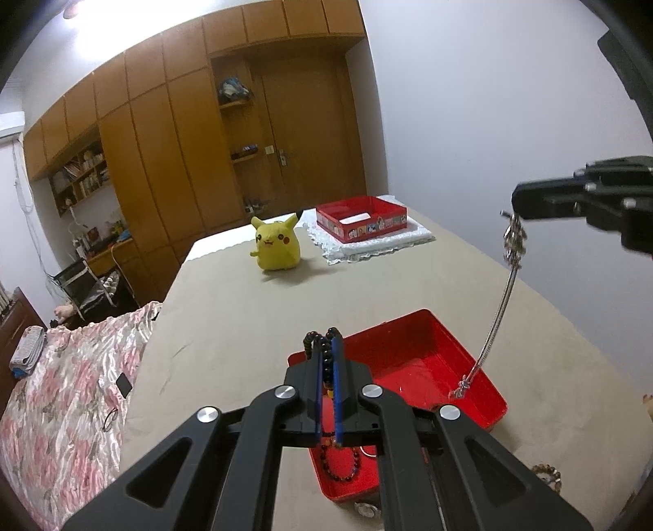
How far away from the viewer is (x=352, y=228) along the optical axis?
72.2 cm

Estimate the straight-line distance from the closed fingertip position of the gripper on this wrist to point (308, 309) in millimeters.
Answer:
425

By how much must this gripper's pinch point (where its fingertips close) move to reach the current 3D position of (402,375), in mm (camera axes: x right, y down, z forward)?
(125, 126, 246)

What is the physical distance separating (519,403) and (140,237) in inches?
101.06

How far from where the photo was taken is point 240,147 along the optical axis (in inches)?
73.71

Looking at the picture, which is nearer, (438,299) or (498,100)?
(438,299)

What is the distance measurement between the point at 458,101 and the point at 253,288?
4.571ft

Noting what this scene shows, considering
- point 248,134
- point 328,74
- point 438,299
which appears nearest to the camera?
point 438,299

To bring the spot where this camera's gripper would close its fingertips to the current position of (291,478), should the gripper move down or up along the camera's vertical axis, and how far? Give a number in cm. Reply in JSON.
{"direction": "down", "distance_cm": 23.8}

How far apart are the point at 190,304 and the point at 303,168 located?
2.247 meters

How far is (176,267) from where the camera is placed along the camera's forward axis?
2.050 metres

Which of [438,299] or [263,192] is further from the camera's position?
[263,192]

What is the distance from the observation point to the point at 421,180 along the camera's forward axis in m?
1.655

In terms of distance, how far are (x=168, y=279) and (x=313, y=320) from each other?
7.074 feet

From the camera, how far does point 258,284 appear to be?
67.5 cm

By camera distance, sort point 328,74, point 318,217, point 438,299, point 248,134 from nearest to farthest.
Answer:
point 438,299 < point 318,217 < point 248,134 < point 328,74

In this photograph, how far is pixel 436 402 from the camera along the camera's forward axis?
319mm

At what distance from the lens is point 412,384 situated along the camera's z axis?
0.358m

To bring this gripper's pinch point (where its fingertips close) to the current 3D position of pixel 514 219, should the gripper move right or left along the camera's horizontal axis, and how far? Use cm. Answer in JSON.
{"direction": "right", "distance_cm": 10.5}

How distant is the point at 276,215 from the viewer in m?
2.366

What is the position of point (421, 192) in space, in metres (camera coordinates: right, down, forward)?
(0.720, -0.642, 1.722)

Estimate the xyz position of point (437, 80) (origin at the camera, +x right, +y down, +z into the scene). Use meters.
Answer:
(0.661, -1.171, 1.025)

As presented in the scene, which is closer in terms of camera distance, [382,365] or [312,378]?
[312,378]

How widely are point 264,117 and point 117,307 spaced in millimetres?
2297

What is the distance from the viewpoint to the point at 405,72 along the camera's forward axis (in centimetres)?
125.2

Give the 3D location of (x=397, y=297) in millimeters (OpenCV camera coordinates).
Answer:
(159, 43, 544)

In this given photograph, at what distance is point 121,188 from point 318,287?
212.4 centimetres
